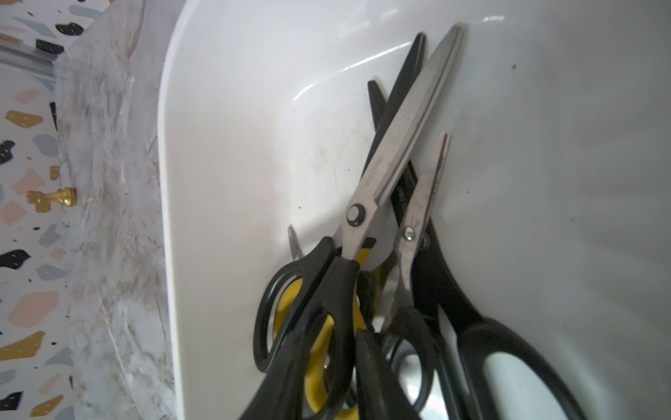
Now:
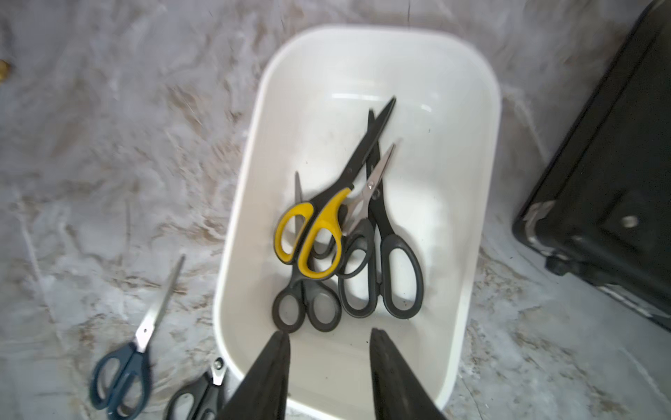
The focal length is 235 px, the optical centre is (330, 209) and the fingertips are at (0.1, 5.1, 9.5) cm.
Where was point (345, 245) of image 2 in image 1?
[382, 348]
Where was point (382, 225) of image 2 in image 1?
[451, 304]
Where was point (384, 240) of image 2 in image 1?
[465, 338]
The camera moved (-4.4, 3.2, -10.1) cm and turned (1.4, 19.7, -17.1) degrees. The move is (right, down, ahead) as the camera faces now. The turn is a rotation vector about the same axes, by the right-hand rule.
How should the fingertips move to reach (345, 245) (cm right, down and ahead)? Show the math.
Match in image 1: (382, 348)
Lens distortion: small
Corrected for the turn = (382, 348) rotated by (-1.4, -19.7, 17.1) degrees = (256, 355)
Parallax in y = 355 - 245 = 110 px
Pixels from centre = 355 - 209 = 146 px
Depth = (focal length * move down - pixels from centre * move ahead) / parallax = (235 * 3.2 - 146 * (-10.1)) / 110 = (752 - (-1474.6)) / 110 = 2226.6 / 110 = 20.2 cm
Right of the camera ~ 1.3 cm
Down from the camera ~ 2.9 cm
Offset = (right, down, depth) - fingertips = (1.3, 2.9, 20.2) - (0.1, 5.1, 9.5) = (1.2, -2.2, 10.7) cm
Would closing now pinch that exact spot? no
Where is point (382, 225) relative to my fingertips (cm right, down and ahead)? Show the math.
Match in image 1: (451, 304)
Lens distortion: small
Corrected for the turn = (451, 304) rotated by (-1.4, -19.7, 17.1) degrees = (333, 320)
Parallax in y = 320 - 225 = 95 px
Pixels from centre = 320 - 209 = 111 px
Depth = (focal length * move down - pixels from centre * move ahead) / parallax = (235 * 3.2 - 111 * (-10.1)) / 95 = (752 - (-1121.1)) / 95 = 1873.1 / 95 = 19.7 cm
Right of the camera = (x - centre x) * depth / focal length = (382 - 330) * 19.7 / 235 = 4.4 cm
Down from the camera = (y - centre y) * depth / focal length = (225 - 209) * 19.7 / 235 = 1.3 cm
Offset = (right, down, depth) - fingertips = (4.4, 1.3, 19.7) - (0.1, 5.1, 9.5) = (4.3, -3.8, 10.2) cm
Would closing now pinch that exact spot? no
